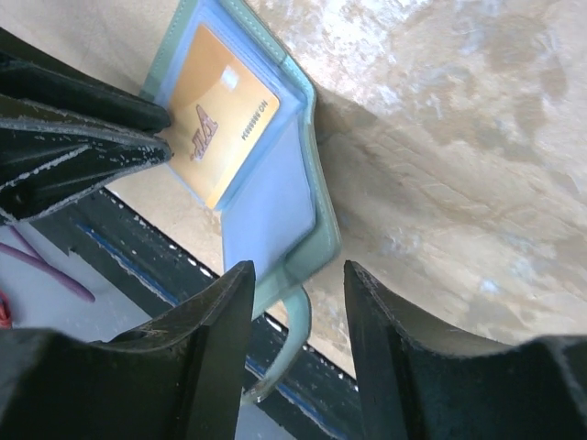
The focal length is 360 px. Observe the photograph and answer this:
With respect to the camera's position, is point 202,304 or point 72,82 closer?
point 202,304

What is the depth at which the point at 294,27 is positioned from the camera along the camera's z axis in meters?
0.156

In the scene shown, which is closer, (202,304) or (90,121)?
(202,304)

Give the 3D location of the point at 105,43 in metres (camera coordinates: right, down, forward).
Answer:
(-0.120, -0.112, 0.219)

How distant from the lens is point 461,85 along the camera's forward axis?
135 mm

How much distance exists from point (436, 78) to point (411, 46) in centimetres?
1.5

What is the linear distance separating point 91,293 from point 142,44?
0.992ft

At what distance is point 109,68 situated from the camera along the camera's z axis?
0.745ft

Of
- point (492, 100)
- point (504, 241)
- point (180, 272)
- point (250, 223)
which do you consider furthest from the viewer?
point (180, 272)

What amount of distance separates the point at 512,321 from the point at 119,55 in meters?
0.262

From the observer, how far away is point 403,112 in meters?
0.150

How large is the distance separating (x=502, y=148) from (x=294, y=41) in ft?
0.321

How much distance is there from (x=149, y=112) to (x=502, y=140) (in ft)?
0.549

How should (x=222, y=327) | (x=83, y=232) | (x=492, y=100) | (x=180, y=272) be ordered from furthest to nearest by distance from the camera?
1. (x=83, y=232)
2. (x=180, y=272)
3. (x=492, y=100)
4. (x=222, y=327)

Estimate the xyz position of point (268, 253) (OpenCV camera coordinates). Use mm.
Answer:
(-14, 12, 158)

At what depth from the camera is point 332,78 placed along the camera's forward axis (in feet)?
0.520

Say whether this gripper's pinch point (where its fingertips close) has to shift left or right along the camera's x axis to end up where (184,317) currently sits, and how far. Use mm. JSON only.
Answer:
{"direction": "left", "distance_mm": 26}

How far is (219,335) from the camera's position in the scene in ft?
0.292

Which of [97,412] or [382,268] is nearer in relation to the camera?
[97,412]

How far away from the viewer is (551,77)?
0.120 metres

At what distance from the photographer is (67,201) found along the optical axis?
175mm

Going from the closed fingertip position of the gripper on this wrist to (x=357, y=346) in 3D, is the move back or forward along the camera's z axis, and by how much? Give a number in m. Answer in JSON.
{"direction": "back", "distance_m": 0.031}

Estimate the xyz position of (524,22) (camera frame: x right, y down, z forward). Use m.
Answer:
(0.073, -0.067, 0.117)

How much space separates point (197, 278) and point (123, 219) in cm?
8.4

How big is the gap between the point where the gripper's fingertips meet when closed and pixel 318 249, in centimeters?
2.2

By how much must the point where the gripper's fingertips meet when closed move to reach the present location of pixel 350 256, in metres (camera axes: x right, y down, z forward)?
(0.029, -0.001, 0.050)

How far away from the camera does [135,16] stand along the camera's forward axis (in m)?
0.198
